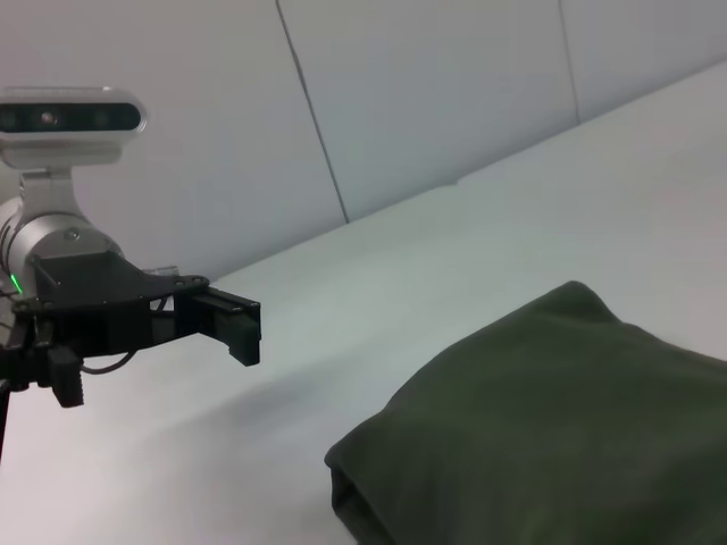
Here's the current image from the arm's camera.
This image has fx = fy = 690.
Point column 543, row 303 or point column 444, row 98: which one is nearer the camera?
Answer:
Should be point column 543, row 303.
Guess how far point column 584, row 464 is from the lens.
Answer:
Maybe 38.8 centimetres.
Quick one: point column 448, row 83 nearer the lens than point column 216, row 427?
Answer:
no
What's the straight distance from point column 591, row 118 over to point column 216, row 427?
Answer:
~76.1 centimetres
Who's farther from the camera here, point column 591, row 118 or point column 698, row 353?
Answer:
Point column 591, row 118 is further away.
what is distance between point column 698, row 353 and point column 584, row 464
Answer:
Estimated: 11.9 centimetres.
